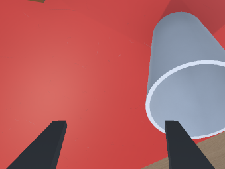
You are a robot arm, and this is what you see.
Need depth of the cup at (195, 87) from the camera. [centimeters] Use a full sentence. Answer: The cup at (195, 87) lies at roughly 24 centimeters from the camera.
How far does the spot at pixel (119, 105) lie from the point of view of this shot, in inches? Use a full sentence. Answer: From the lens, the spot at pixel (119, 105) is about 13 inches away.
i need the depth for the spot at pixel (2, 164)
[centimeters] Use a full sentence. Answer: From the viewpoint of this photo, the spot at pixel (2, 164) is 42 centimeters away.
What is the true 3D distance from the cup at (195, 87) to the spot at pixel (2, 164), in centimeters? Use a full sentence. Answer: From the cup at (195, 87) to the spot at pixel (2, 164) it is 34 centimeters.
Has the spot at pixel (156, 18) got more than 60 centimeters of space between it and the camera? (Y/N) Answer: N
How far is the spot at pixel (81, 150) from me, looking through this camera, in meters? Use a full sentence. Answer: In this image, the depth of the spot at pixel (81, 150) is roughly 0.39 meters.
